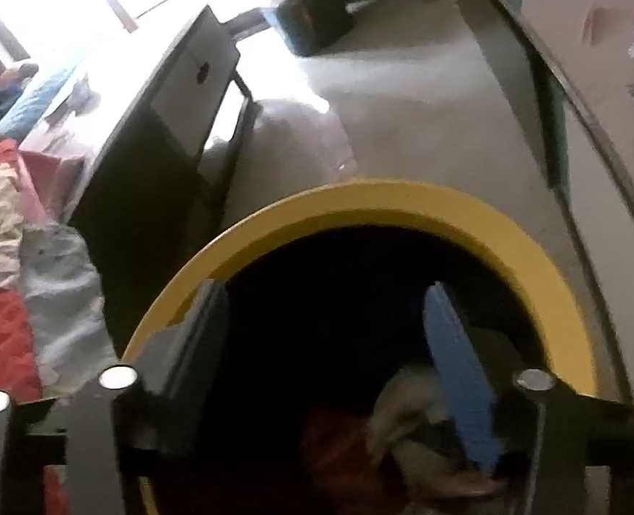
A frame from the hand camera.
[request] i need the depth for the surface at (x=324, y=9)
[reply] 4.8ft.
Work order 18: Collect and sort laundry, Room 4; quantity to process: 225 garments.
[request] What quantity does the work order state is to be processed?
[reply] 225 garments
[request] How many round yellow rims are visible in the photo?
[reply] One
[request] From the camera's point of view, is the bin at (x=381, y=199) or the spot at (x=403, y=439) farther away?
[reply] The spot at (x=403, y=439).
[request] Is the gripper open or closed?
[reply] The gripper is open.
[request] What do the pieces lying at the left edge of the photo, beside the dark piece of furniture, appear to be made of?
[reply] Fabric
